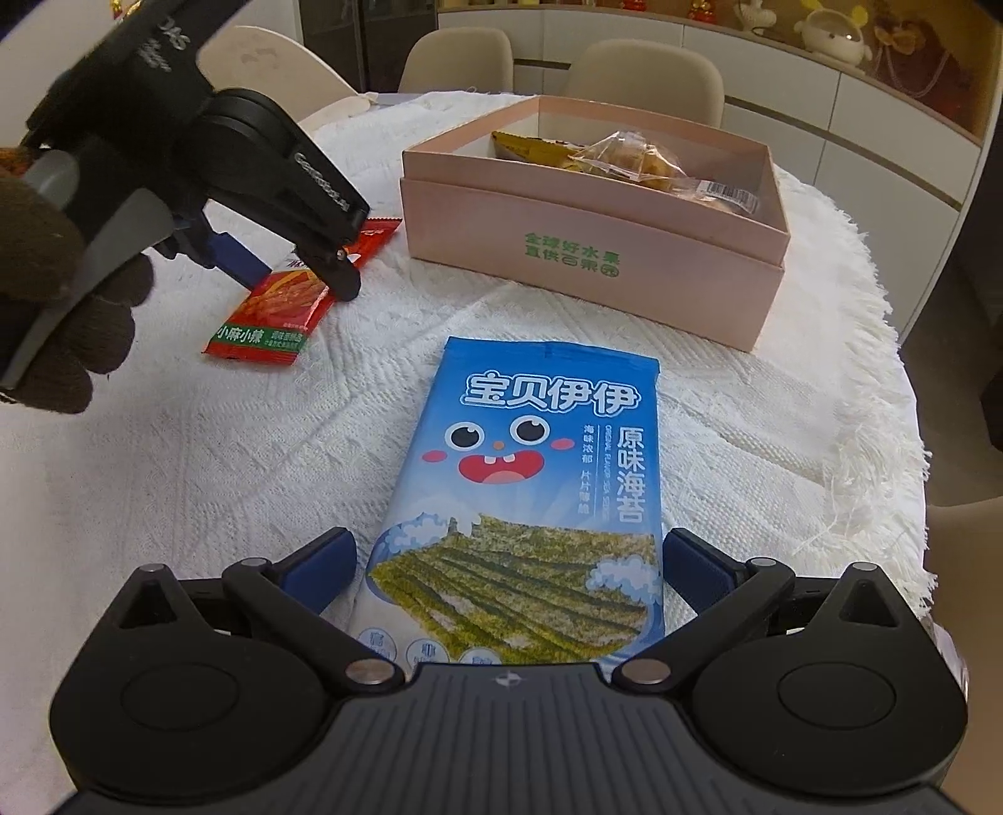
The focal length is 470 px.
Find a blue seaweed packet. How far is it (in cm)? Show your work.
Pixel: (527, 496)
Endpoints: (390, 503), (661, 499)
Apparent span = sqrt((661 - 390)^2 + (503 - 499)^2) = 271 px
Actual span: about 8.3 cm
Distance = focal length * actual span / apparent span = 470 * 8.3 / 271 = 14.4 cm
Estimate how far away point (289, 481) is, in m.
0.154
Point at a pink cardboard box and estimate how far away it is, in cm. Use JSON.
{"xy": [583, 251], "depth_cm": 20.3}
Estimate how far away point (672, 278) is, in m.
0.193
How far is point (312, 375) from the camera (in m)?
0.188
